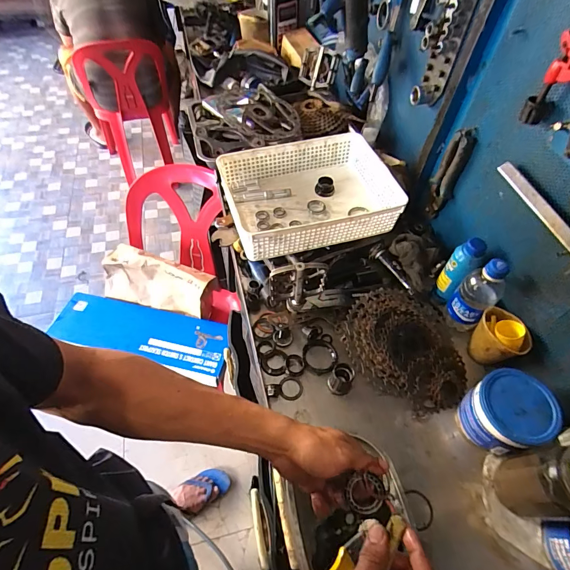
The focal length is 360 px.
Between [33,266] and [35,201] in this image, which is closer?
[33,266]

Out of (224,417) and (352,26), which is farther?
(352,26)

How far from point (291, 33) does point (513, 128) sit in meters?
1.013

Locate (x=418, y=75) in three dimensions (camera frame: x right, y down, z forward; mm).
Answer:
(266, -416, 719)

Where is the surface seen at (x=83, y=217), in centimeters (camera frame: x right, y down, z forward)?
(-108.3, -36.5, 194.7)

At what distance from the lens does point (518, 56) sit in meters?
0.523

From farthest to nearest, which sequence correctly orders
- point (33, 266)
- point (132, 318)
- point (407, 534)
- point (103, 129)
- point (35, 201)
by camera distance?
point (103, 129)
point (35, 201)
point (33, 266)
point (132, 318)
point (407, 534)

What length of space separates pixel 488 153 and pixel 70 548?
0.712m

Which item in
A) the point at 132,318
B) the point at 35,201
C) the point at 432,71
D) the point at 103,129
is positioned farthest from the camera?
the point at 103,129

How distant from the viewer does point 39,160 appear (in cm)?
217.0

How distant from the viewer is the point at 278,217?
2.497 feet

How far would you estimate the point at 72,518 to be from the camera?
0.856ft

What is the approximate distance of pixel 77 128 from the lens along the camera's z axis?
2.376m

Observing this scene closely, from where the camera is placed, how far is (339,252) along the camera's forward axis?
72.1cm

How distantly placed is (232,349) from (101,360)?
0.583 meters

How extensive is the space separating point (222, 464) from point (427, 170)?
1.123 metres

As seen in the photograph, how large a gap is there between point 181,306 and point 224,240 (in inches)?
15.92

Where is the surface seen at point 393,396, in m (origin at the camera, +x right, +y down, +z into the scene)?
(0.179, 0.184, 0.596)

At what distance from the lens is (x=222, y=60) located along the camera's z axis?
3.638ft

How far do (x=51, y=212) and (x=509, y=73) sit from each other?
215.2 cm

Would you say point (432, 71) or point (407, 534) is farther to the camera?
point (432, 71)

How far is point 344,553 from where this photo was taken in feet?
1.470

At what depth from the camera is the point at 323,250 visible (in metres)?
0.724
